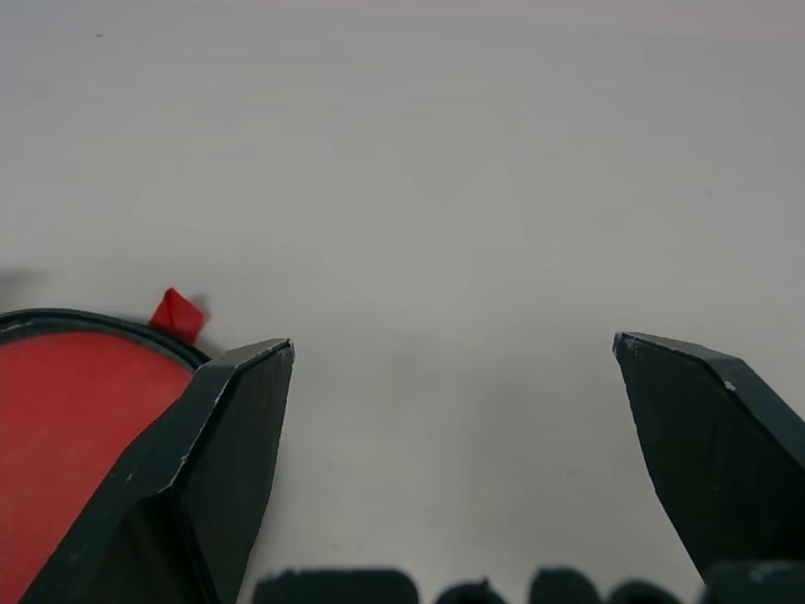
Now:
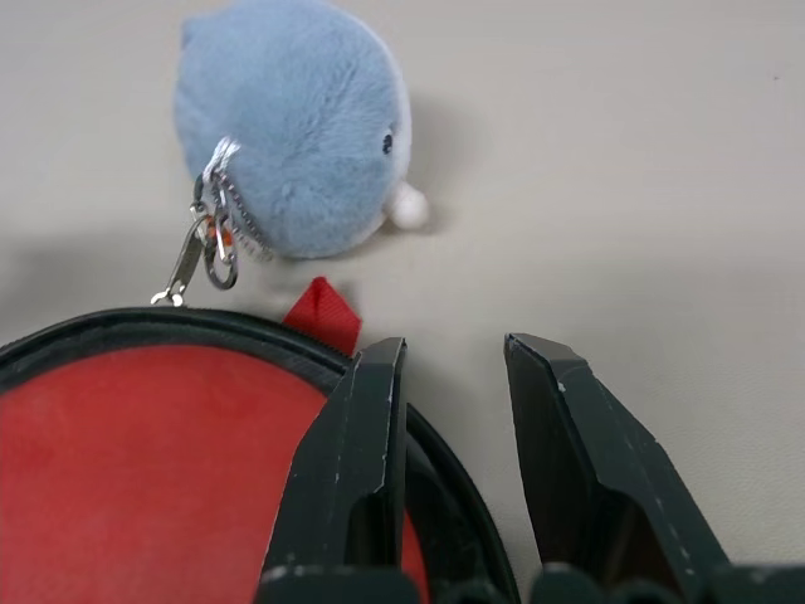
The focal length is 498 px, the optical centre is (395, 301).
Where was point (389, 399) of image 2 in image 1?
on the gripper
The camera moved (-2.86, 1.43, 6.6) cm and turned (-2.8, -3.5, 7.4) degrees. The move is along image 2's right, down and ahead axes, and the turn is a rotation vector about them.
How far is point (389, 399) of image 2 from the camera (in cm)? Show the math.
Same point in image 1: it moves with the camera, so can't triangulate
Depth by eye ≈ 7.4 cm
